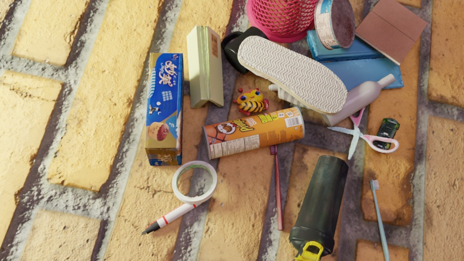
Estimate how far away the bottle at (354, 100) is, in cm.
114.5
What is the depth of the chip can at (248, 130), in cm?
106.7
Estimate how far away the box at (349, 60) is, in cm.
120.0
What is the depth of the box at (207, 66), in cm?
110.9
